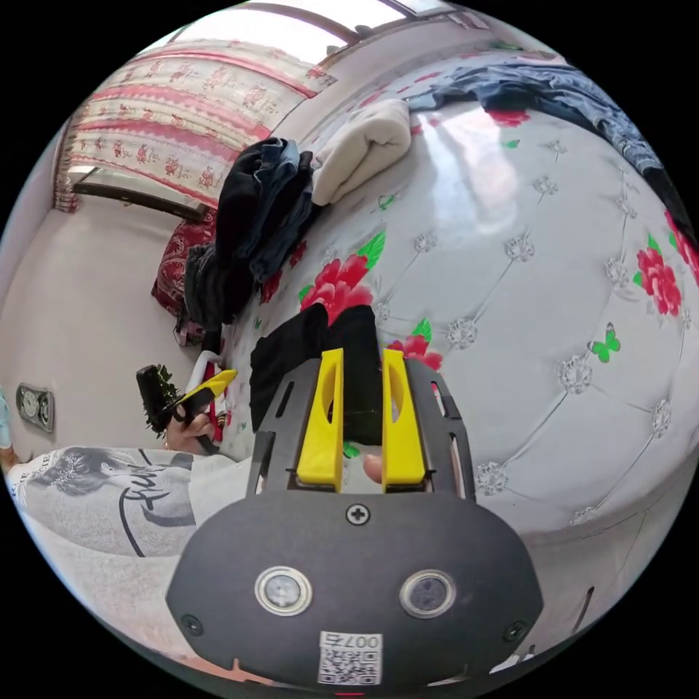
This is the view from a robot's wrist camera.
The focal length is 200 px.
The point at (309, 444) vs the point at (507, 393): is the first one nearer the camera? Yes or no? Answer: Yes.
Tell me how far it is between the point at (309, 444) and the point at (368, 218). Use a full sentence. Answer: Going straight from the point at (309, 444) to the point at (368, 218) covers 40.7cm.
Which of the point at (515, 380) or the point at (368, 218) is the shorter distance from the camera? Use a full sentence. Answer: In this photo, of the point at (515, 380) and the point at (368, 218), the one closer to the camera is the point at (515, 380).
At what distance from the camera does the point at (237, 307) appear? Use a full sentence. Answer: The z-distance from the camera to the point at (237, 307) is 80.7cm.
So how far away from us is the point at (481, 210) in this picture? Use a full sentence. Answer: The point at (481, 210) lies at roughly 19.0cm from the camera.
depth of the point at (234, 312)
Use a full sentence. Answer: The point at (234, 312) has a depth from the camera of 83.5cm.
